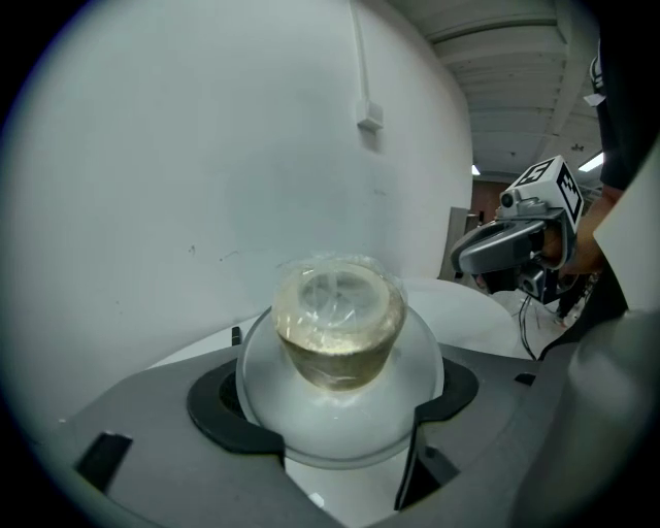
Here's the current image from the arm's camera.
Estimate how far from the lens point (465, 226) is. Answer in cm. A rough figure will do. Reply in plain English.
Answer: It's roughly 98cm from the lens.
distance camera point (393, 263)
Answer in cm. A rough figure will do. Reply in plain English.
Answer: Estimated at 71cm.
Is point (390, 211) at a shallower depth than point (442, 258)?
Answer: yes
